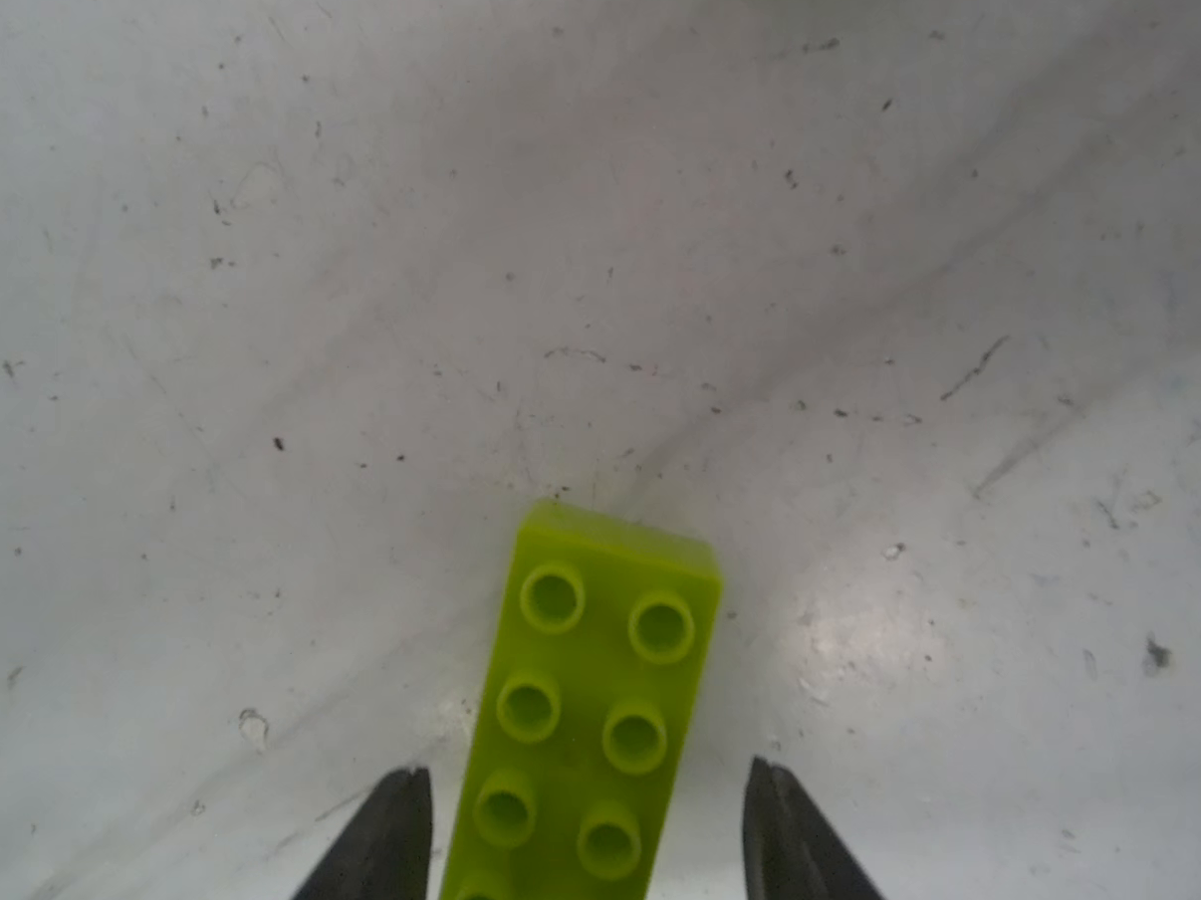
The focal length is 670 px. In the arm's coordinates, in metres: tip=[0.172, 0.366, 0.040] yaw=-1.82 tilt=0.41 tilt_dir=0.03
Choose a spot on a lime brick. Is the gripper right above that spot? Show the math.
Lime brick: at (588, 654)
Spot straight below the gripper: (592, 800)
Offset right in the picture: about -0.001 m
Offset up in the picture: about 0.019 m
Picture right, in the arm's axes = (cos(yaw), sin(yaw)) = (cos(-1.82), sin(-1.82)) = (-0.247, -0.969)
Picture up, in the arm's axes = (-sin(yaw), cos(yaw)) = (0.969, -0.247)
Move = offset right * picture right + offset up * picture up = -0.001 * (-0.247, -0.969) + 0.019 * (0.969, -0.247) = (0.019, -0.004) m
Target = tip + move = (0.172, 0.366) + (0.019, -0.004) = (0.191, 0.362) m
Length of the move = sqrt(0.019^2 + (-0.004)^2) = 0.019 m
Lined up (within 0.02 m)? 0.019 < 0.02, so yes
